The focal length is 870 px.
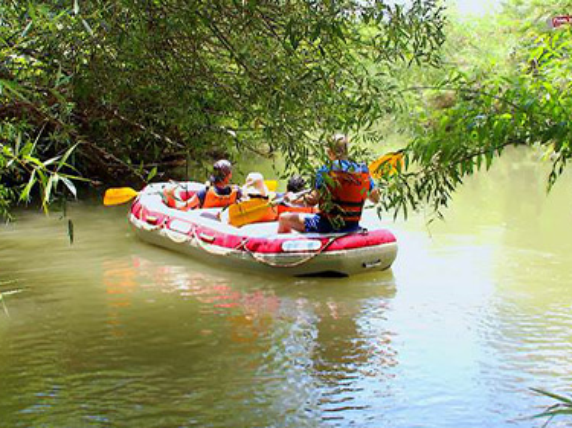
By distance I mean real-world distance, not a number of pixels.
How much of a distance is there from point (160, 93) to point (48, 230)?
7.16 metres

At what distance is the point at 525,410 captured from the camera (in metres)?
4.99

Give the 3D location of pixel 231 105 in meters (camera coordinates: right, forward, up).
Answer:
(-0.25, 3.90, 0.49)

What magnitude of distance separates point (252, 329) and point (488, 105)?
358 cm

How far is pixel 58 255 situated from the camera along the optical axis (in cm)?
927

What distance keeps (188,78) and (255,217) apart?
5.11 m

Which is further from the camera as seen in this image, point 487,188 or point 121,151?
point 487,188

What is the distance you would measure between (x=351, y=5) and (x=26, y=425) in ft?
9.39

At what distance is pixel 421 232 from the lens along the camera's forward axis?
10.7 m

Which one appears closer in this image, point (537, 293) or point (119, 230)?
point (537, 293)

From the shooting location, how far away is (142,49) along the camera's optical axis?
3.60 metres

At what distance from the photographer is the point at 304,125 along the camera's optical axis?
3.90m

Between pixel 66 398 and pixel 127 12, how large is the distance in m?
2.62

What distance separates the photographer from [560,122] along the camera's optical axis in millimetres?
3356

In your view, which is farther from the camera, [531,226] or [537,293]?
[531,226]

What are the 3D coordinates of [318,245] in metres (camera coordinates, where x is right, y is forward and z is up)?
(0.30, 7.99, -0.30)

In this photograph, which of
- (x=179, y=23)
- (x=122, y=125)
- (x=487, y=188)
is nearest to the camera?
(x=179, y=23)

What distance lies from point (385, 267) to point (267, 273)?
44.7 inches

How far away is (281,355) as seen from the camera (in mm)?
6061

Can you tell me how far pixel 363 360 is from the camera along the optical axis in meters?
5.96

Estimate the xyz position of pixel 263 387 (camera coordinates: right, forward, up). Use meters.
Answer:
(-0.14, 5.42, -1.09)

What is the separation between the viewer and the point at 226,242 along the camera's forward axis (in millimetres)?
8546

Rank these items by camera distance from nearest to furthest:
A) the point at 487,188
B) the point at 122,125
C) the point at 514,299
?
the point at 122,125, the point at 514,299, the point at 487,188
